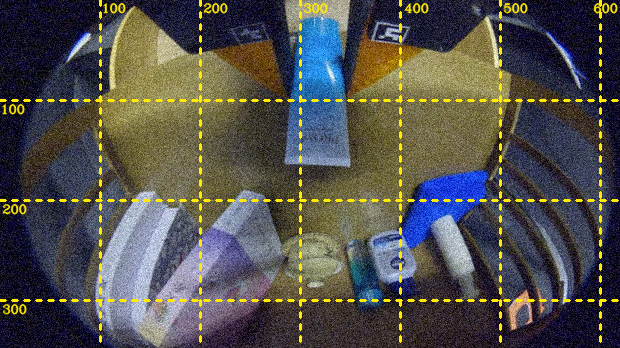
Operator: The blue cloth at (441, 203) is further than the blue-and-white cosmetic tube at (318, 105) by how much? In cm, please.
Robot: 11.8 cm
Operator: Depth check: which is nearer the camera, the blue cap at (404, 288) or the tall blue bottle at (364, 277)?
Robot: The blue cap
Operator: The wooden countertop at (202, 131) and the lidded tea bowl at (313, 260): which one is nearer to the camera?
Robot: The wooden countertop
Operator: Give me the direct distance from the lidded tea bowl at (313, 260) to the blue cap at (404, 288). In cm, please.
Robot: 14.2 cm
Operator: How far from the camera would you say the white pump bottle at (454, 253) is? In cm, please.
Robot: 23.5 cm
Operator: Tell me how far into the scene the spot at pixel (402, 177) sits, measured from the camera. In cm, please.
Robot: 23.3 cm
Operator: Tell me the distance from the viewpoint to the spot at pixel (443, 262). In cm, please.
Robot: 26.3 cm
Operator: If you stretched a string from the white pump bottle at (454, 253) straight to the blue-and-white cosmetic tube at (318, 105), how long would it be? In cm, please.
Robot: 32.1 cm
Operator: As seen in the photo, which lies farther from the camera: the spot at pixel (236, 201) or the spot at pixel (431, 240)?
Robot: The spot at pixel (431, 240)
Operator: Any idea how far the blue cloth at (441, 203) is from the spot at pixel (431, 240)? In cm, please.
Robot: 13.1 cm
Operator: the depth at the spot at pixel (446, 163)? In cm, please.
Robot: 22.4 cm
